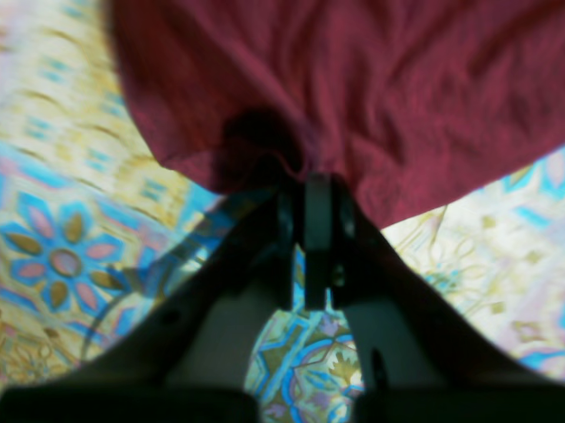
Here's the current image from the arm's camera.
- How far is the surface at x=24, y=184 from me, looking through this camera? (in cm) Number only.
= 16.9
- What's the depth to the surface at x=497, y=91? (in cm) Number only.
= 12.1
- How far does the camera sit from the surface at x=123, y=118? (in cm) Number only.
= 15.1
- Depth to the surface at x=451, y=157, please. (in cm) Number only.
= 13.1
- Checking: how far is the surface at x=156, y=61 from my camera right now? (in cm) Number only.
= 13.6
- What's the distance from my viewpoint to the surface at x=485, y=87? (in cm) Number only.
= 12.2
- So how far is the surface at x=485, y=87 from the surface at x=497, y=91? (in cm) Number only.
= 0.5
